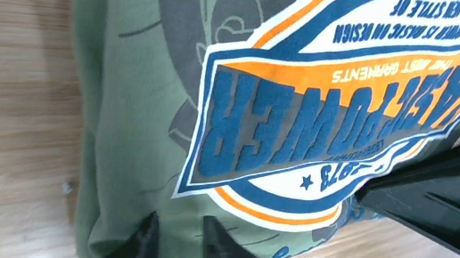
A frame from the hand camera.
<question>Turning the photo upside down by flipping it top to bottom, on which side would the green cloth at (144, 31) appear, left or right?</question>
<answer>Left.</answer>
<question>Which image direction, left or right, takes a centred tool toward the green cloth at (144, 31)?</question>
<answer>Left.</answer>
